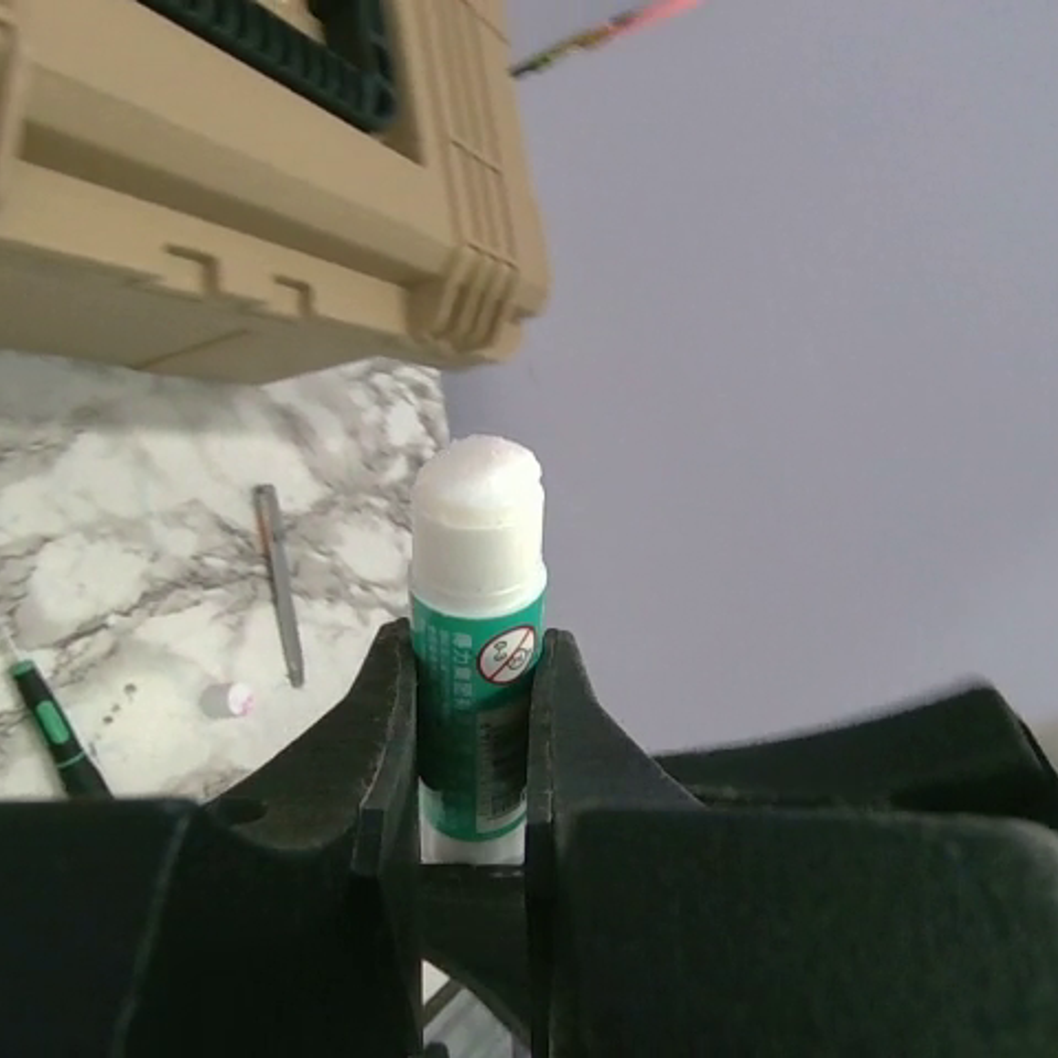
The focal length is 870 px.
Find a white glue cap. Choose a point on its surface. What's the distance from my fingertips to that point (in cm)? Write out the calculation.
Where the fingertips would meet: at (488, 649), depth ≈ 14.9 cm
White glue cap: at (479, 494), depth ≈ 10.9 cm
Forward = object depth - fingertip depth = 10.9 - 14.9 = -4.0 cm
Right of the fingertips ≈ 0.1 cm
Down from the fingertips ≈ -2.4 cm
Distance = √(forward² + right² + down²) = √((-4.0)² + 0.1² + (-2.4)²) = 4.7 cm
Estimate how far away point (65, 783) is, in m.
0.400
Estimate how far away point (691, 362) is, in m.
0.720
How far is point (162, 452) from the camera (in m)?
0.488
